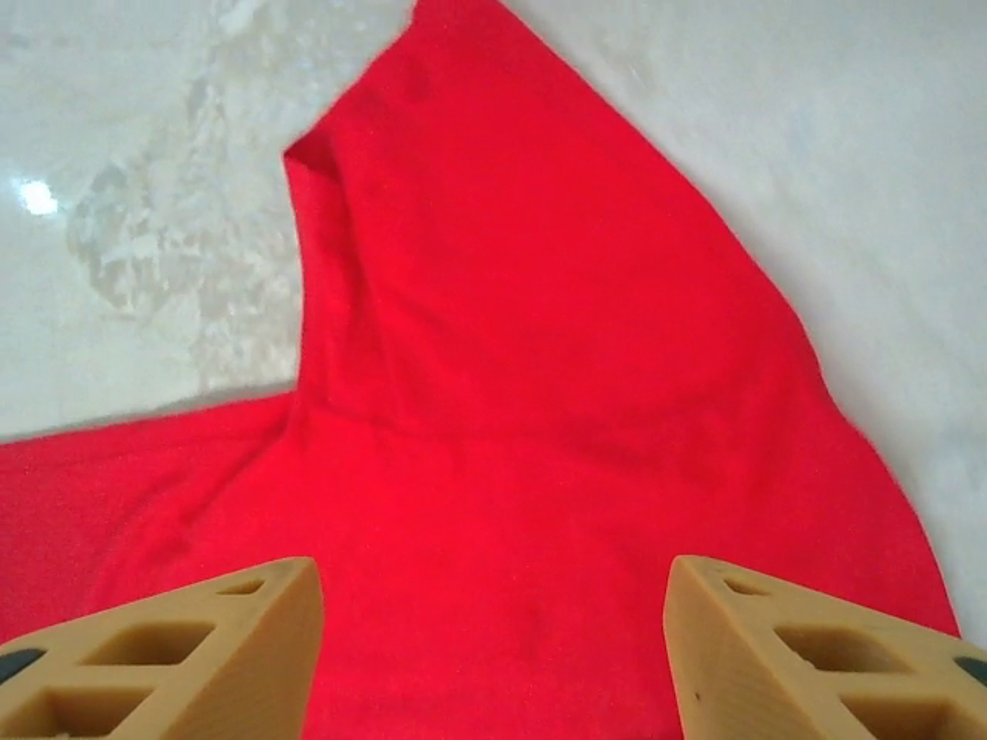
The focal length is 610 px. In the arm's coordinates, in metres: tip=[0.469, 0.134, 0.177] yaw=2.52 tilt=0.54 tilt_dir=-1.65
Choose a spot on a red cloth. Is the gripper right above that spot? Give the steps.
Red cloth: pixel (560, 392)
Where the gripper would land: (613, 444)
Gap right in the image ≈ -0.021 m
Gap up in the image ≈ 0.021 m
Image right, in the arm's axes = (cos(yaw), sin(yaw)) = (cos(2.52), sin(2.52)) = (-0.813, 0.582)
Image up, in the arm's axes = (-sin(yaw), cos(yaw)) = (-0.582, -0.813)
Move = gap right * image right + gap up * image up = -0.021 * (-0.813, 0.582) + 0.021 * (-0.582, -0.813) = (0.005, -0.029) m
Target = tip + move = (0.469, 0.134) + (0.005, -0.029) = (0.474, 0.105) m
Distance to move = sqrt(0.005^2 + (-0.029)^2) = 0.029 m
Lined up (within 0.02 m)? 0.029 >= 0.02, so no
